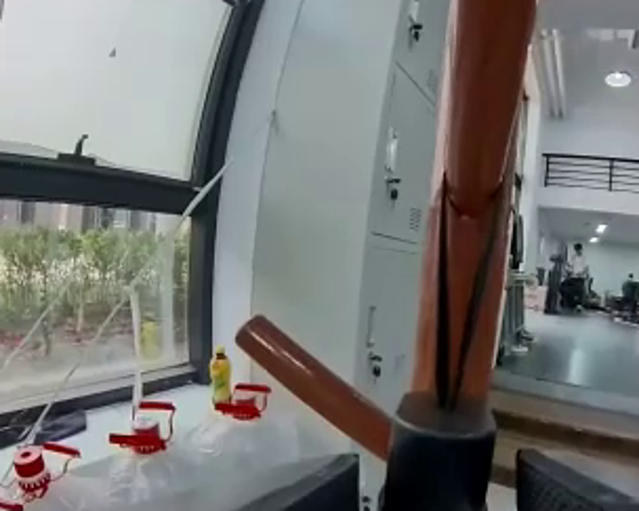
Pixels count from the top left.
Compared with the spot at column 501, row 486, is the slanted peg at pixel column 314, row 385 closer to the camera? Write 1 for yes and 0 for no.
1
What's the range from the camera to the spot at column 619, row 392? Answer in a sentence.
That's 1136mm.
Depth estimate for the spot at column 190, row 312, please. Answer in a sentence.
I'd estimate 1244mm.
